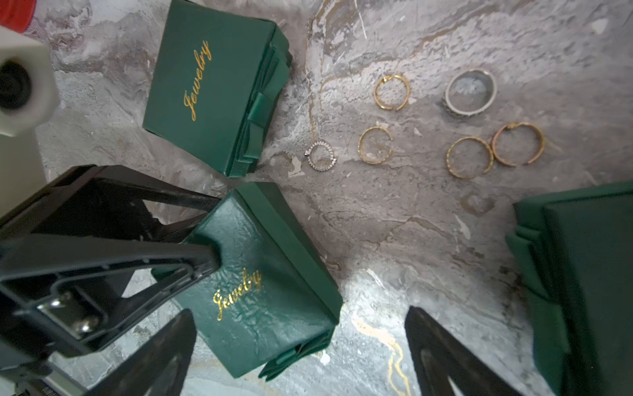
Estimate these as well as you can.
Where's the larger green Jewelry box at pixel (223, 63) relative to you, gripper frame, all three ways? [m] Reply in plain English. 0.050 m left, 0.094 m up and 0.089 m forward to reach the larger green Jewelry box at pixel (223, 63).
the 3d offset from hand to the marble in hand frame
[m] Reply in plain English. 0.060 m right, 0.013 m up and 0.046 m forward to reach the marble.
